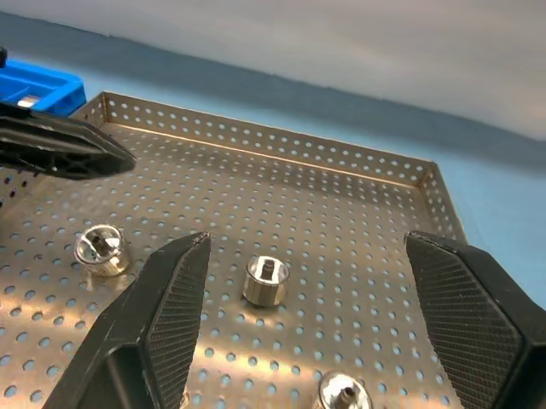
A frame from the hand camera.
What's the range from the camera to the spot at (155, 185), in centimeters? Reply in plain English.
The spot at (155, 185) lies at roughly 35.6 centimeters from the camera.
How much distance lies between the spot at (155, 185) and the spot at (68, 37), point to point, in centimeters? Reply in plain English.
The real-world distance between the spot at (155, 185) and the spot at (68, 37) is approximately 42.0 centimeters.
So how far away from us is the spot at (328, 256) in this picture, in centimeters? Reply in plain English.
Looking through the camera, the spot at (328, 256) is about 32.1 centimeters away.
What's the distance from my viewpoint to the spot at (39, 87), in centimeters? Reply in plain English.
The distance from the camera to the spot at (39, 87) is 37.5 centimeters.
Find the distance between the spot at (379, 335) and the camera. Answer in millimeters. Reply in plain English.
The z-distance from the camera to the spot at (379, 335) is 268 millimeters.
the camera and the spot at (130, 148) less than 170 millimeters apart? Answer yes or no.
No.
